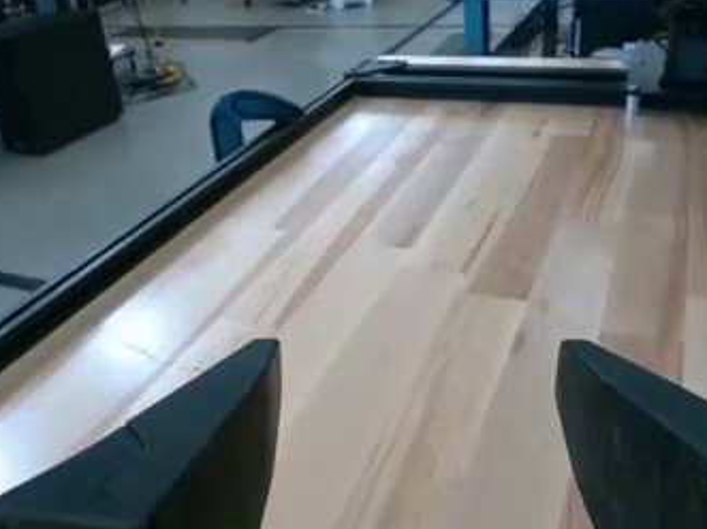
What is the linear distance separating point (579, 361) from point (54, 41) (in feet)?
11.64

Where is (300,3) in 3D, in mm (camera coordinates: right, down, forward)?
(-384, -1892, 4967)

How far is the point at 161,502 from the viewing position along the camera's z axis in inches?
2.41

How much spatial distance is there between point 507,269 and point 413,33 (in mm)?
3847

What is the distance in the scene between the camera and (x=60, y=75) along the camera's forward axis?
3.25m

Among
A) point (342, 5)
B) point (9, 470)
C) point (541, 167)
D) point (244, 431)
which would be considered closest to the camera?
point (244, 431)

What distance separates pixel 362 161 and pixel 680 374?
0.36 meters

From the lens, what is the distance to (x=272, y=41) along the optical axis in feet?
14.09

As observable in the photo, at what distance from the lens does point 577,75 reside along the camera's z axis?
29.94 inches

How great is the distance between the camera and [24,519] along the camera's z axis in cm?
4.1

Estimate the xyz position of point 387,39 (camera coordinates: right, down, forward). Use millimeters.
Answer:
(201, -1315, 4008)

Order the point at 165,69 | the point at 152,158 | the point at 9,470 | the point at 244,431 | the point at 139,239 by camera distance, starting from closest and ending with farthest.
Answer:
the point at 244,431 < the point at 9,470 < the point at 139,239 < the point at 152,158 < the point at 165,69

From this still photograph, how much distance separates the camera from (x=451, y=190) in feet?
1.86

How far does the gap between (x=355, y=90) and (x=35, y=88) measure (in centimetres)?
280.2

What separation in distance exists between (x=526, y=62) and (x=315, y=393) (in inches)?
24.01

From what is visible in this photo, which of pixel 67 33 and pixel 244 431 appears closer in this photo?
pixel 244 431

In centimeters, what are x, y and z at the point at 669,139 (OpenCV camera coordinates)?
(28.6, -11.3, 61.7)

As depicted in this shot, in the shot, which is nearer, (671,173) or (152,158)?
(671,173)

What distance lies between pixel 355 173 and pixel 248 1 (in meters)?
4.85

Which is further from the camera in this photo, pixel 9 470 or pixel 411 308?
pixel 411 308

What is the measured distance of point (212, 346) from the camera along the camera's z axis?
0.41 metres

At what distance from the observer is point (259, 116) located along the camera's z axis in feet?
2.30

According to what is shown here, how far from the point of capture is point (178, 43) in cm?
446.6
